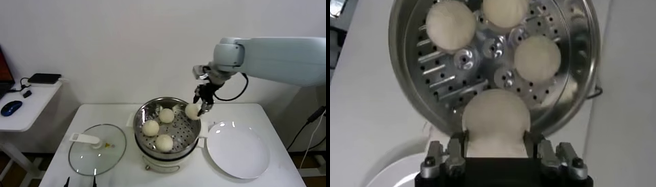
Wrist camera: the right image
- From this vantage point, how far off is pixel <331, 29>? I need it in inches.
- roughly 34.9 inches
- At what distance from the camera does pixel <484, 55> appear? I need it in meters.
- roughly 0.368 meters
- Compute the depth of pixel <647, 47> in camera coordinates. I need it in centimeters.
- roughly 60.7 centimeters
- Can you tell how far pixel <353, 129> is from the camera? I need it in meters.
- roughly 0.459 meters
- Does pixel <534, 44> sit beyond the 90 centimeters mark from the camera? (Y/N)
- N
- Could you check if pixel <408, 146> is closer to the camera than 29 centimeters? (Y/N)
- N
